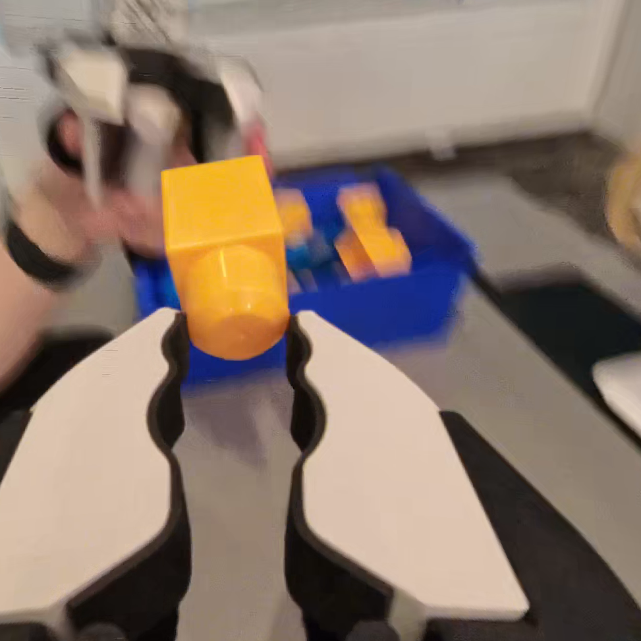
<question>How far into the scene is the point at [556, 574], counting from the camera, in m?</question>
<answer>0.071m</answer>
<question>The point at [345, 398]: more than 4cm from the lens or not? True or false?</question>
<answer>true</answer>
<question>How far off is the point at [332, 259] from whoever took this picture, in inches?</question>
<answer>21.0in</answer>
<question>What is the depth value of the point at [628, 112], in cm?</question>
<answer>322.7cm</answer>
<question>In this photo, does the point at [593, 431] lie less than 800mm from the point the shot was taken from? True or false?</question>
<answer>true</answer>
